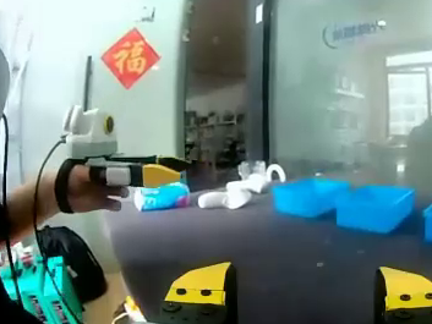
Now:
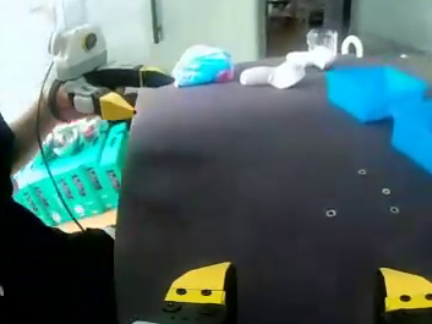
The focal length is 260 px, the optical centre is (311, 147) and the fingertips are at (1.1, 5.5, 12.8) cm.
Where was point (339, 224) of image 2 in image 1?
[326, 268]
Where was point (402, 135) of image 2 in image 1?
[344, 214]
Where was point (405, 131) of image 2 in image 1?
[346, 211]
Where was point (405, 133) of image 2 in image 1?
[346, 213]
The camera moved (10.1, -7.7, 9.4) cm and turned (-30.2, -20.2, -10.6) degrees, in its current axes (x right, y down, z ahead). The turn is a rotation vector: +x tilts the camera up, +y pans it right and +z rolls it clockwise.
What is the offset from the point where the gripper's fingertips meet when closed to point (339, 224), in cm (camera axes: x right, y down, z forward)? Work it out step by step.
Match in image 1: (326, 268)
Lens distortion: too large to triangulate
Estimated depth ≈ 24.2 cm
Right of the camera ≈ 2.7 cm
Down from the camera ≈ 7.4 cm
From the fingertips = (right, down, depth) - fingertips = (2.7, 7.4, 24.2) - (1.1, 5.5, 12.8) = (1.6, 1.9, 11.4) cm
Between the fingers? no
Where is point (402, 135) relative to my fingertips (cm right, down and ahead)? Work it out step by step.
Match in image 1: (344, 214)
Lens distortion: too large to triangulate
Estimated depth ≈ 33.8 cm
Right of the camera ≈ 12.3 cm
Down from the camera ≈ -1.7 cm
From the fingertips = (right, down, depth) - fingertips = (12.3, -1.7, 33.8) - (1.1, 5.5, 12.8) = (11.2, -7.2, 21.0) cm
Between the fingers? no
